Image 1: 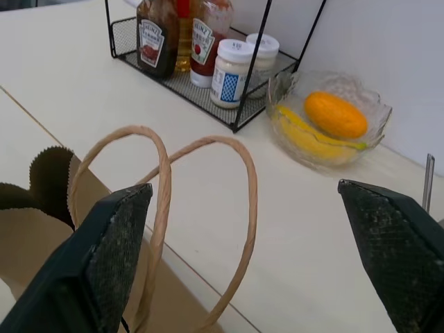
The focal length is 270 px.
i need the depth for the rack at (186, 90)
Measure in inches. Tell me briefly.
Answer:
The rack at (186, 90) sits about 19.7 inches away.
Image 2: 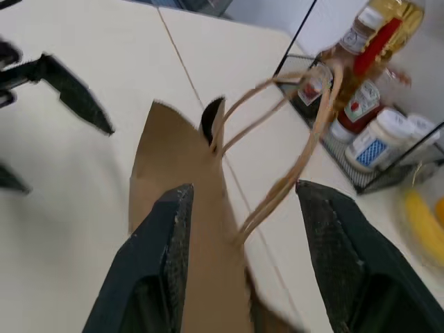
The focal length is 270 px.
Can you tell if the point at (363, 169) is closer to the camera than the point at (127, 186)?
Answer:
no
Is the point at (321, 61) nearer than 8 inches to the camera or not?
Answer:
no
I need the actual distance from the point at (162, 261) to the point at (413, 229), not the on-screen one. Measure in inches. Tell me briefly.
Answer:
Estimated: 18.2 inches.
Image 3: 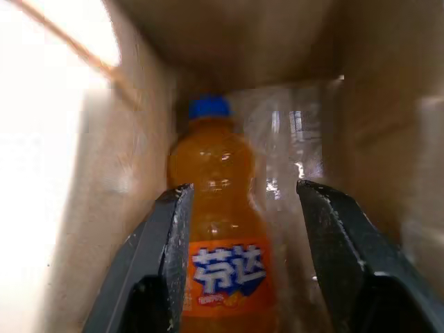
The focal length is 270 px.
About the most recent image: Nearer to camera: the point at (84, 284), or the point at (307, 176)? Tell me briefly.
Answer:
That's the point at (84, 284).
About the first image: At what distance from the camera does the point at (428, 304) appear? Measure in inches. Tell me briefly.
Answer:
Looks like 2.4 inches.
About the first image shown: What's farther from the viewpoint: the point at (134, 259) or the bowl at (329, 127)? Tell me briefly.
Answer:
The bowl at (329, 127).
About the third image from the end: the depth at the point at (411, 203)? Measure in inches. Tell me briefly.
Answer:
Roughly 2.8 inches from the viewpoint.
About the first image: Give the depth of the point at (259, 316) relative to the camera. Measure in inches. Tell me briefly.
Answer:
About 10.3 inches.
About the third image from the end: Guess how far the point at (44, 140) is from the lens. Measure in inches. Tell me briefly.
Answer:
About 14.3 inches from the camera.
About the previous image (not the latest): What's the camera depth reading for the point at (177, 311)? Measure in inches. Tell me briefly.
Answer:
Approximately 2.8 inches.
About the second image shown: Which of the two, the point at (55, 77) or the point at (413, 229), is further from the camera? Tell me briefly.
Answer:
The point at (413, 229), it's more distant.
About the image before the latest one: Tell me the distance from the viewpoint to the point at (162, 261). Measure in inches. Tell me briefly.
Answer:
I'd estimate 2.4 inches.
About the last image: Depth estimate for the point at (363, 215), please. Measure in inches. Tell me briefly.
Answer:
Estimated at 2.9 inches.
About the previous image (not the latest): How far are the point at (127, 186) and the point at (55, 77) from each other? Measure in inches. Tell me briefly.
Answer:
Around 5.1 inches, point to point.
